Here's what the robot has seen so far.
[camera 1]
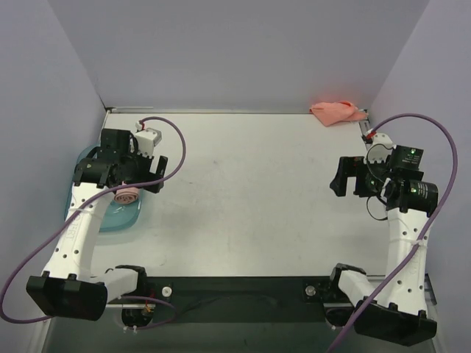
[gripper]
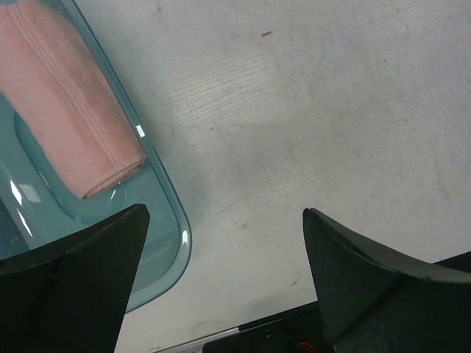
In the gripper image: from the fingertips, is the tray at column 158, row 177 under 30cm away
yes
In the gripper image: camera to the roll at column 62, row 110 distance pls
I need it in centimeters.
about 26.9cm
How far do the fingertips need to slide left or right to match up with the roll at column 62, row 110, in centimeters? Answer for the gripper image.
left 15.8cm
